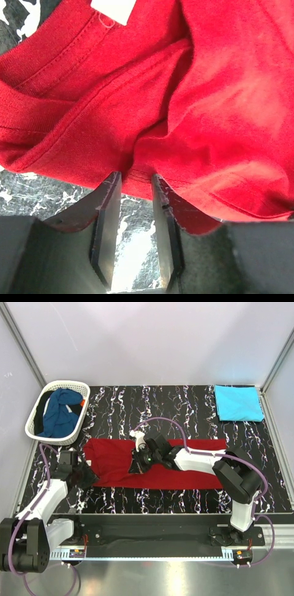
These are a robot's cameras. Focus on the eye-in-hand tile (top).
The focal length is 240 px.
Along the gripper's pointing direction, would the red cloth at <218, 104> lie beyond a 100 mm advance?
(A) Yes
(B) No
(B)
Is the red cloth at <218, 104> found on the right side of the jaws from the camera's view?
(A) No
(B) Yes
(B)
